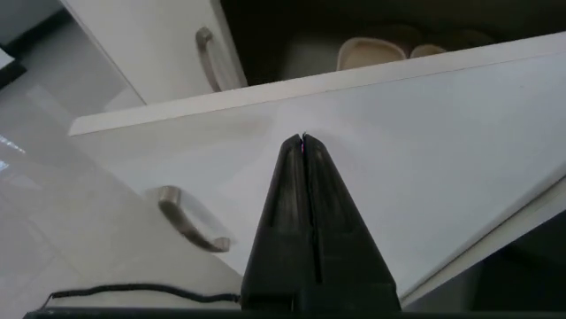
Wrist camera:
In this photo, of the surface at <325, 100> and the surface at <80, 37>, the more distant one is the surface at <80, 37>.
The surface at <363, 83> has a depth from the camera of 14.9 centimeters.
The distance of the surface at <299, 127> from the surface at <325, 100> is about 2.4 centimeters.
Along the camera's viewing axis, the surface at <299, 127> is 17.0 centimeters out.
The z-distance from the camera to the surface at <110, 20> is 34.3 centimeters.
The distance from the camera to the surface at <465, 282> is 81.4 centimeters.
